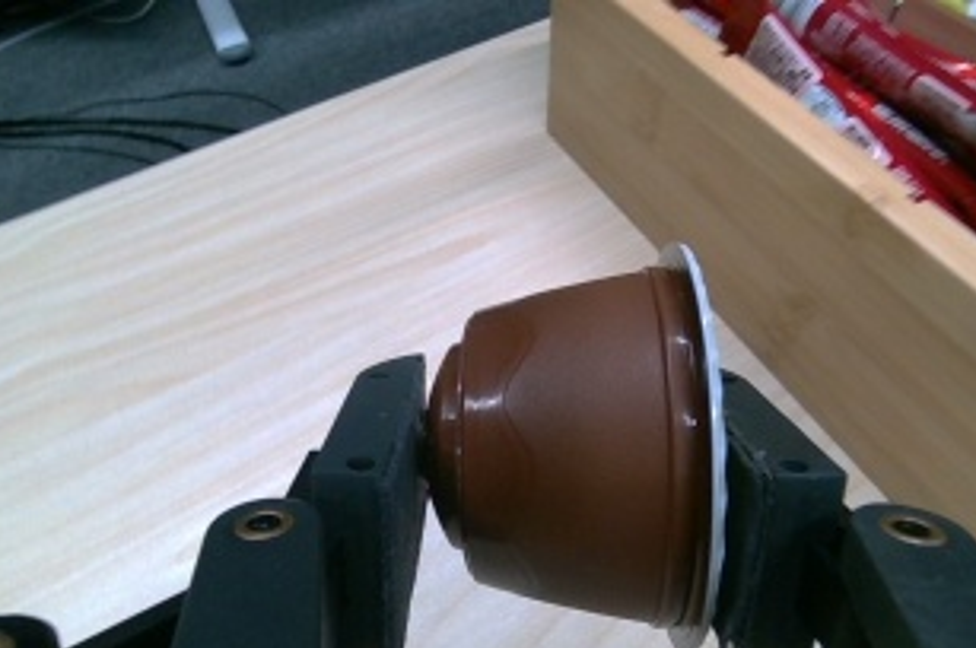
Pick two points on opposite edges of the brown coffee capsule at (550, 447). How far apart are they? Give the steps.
True size ≈ 3.6 cm
Edges: (430, 447), (726, 447)
Size in the image = 726 − 430 = 296 px
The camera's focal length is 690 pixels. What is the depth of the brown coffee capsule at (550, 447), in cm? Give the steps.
Distance = focal length × true size / size in the image = 690 × 3.6 / 296 = 8.4 cm
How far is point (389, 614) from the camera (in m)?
0.076
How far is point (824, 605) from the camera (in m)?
0.072
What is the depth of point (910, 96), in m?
0.180
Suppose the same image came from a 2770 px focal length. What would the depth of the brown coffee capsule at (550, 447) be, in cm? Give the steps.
Distance = focal length × true size / size in the image = 2770 × 3.6 / 296 = 33.7 cm
